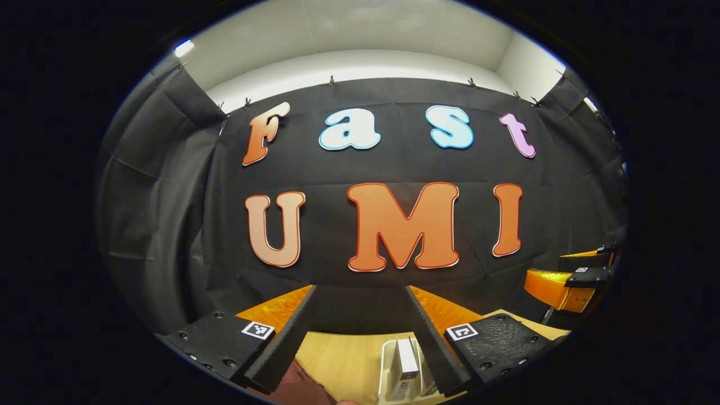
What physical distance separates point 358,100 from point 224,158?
0.725m

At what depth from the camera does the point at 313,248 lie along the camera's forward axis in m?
0.585

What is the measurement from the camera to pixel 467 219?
517mm

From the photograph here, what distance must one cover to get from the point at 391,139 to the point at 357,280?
570 millimetres

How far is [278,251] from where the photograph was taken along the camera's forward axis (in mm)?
612

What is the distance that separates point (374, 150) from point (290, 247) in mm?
493

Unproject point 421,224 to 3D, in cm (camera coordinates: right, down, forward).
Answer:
(19.7, 6.5, 53.0)

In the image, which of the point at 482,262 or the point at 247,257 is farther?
the point at 247,257

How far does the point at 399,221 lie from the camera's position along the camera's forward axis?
0.542m

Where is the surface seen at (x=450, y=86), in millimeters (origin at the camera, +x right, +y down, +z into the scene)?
(433, -633, 576)

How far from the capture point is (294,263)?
596mm

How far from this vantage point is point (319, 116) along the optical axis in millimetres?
642

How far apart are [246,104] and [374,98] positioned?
71.5cm

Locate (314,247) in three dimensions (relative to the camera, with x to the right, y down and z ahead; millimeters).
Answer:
(-147, 158, 585)

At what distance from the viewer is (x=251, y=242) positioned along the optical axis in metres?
0.638

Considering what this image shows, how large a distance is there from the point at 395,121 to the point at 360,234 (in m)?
0.489

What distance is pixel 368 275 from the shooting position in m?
0.554

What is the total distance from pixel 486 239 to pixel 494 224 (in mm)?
71

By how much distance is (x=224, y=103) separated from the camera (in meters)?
0.739
